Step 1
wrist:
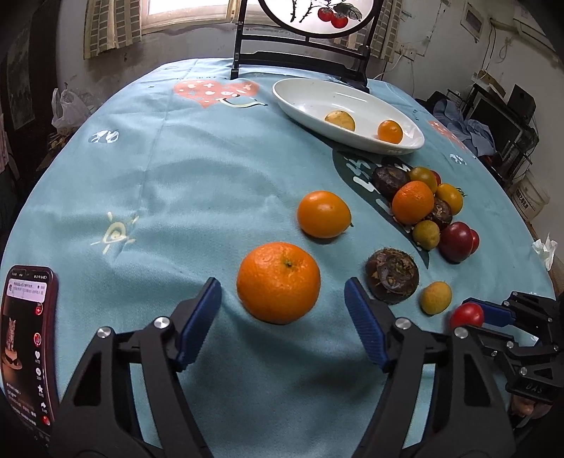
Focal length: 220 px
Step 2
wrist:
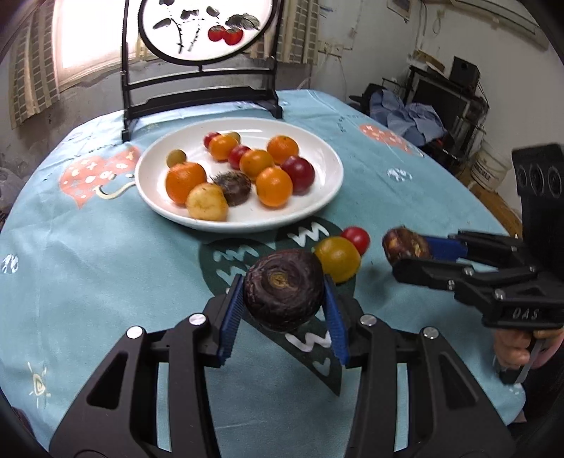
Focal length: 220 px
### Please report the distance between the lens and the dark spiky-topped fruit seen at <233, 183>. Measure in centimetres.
21.2

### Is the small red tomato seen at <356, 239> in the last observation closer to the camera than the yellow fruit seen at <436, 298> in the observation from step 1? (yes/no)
no

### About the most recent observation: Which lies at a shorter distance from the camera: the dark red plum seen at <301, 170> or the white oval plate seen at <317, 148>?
dark red plum

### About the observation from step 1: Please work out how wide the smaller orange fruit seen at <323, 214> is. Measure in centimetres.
4.0

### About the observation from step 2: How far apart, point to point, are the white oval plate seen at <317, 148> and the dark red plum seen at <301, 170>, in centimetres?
9.7

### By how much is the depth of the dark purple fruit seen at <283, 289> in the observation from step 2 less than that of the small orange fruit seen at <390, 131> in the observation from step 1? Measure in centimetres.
14.7

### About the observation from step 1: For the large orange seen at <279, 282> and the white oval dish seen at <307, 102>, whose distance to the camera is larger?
white oval dish

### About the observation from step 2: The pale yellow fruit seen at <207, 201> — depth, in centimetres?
17.6

